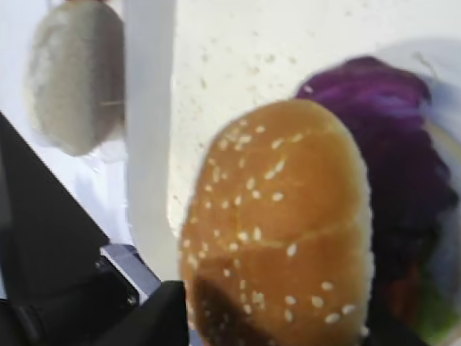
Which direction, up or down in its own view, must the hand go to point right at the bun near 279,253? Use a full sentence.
In the camera picture, the jaws need to travel toward the bun near 279,253 by going up.

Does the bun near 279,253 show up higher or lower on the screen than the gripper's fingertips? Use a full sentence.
The bun near 279,253 is higher in the photo.

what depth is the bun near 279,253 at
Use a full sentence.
In camera coordinates, the bun near 279,253 has a depth of 9 centimetres.

